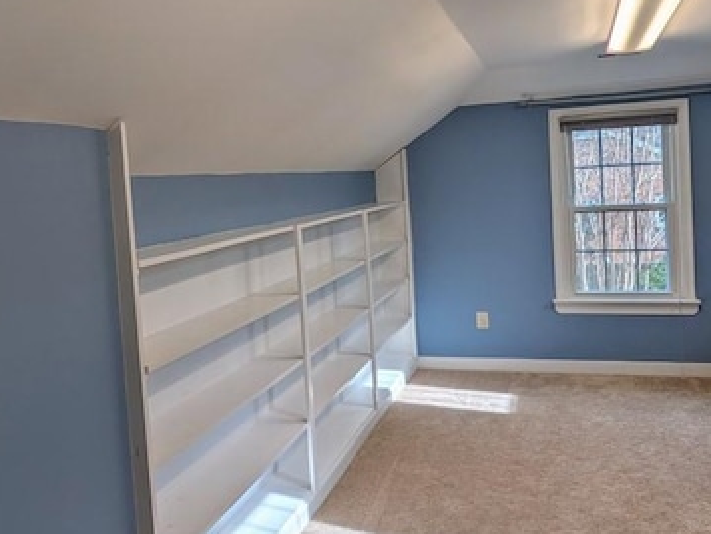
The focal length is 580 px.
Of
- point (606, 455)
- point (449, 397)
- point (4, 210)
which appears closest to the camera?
point (4, 210)

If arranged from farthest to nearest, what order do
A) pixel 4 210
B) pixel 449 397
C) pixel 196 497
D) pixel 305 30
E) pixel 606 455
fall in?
pixel 449 397, pixel 606 455, pixel 196 497, pixel 305 30, pixel 4 210

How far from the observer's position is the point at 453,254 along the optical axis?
4526 mm

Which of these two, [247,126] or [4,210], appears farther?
[247,126]

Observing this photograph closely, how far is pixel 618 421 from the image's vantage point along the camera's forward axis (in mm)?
3522

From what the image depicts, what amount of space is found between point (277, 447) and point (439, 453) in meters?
1.12

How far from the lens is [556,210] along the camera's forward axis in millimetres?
4197

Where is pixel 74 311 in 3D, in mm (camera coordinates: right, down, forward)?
(-738, 109, 1590)

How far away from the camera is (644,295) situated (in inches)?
164

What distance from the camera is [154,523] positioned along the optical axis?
1.80 metres

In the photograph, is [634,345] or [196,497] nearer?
[196,497]

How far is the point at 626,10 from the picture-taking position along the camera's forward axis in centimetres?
237

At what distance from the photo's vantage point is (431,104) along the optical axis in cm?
370

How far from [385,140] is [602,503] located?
7.80 ft

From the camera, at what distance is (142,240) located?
81.0 inches

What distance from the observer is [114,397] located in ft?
5.71

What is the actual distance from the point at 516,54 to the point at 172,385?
2689 mm

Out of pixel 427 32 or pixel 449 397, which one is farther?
pixel 449 397

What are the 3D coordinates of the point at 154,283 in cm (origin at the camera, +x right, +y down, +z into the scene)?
(-73, 5, 216)

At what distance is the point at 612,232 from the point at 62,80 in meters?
3.85

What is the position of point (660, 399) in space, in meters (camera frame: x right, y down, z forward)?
(1.98, 0.84, 3.79)

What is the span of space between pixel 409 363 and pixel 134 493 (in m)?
2.98

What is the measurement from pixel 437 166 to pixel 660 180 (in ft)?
5.28
